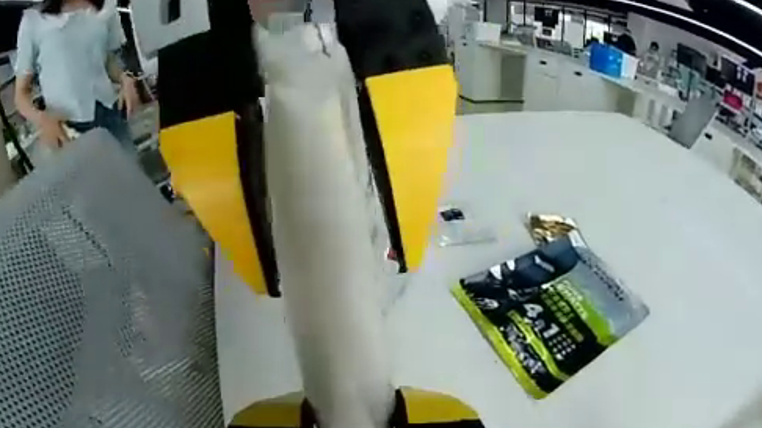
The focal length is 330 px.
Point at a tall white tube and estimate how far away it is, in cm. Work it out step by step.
Location: (325, 254)
Endpoints: (276, 255), (371, 242)
Size in the image = √((371 − 276)² + (255 − 242)²) = 96 px
Actual size ≈ 2.2 cm
Distance from the camera = focal length × actual size / size in the image = 330 × 2.2 / 96 = 7.6 cm
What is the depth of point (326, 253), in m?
0.073
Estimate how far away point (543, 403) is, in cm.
16.3
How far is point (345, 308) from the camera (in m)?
0.079
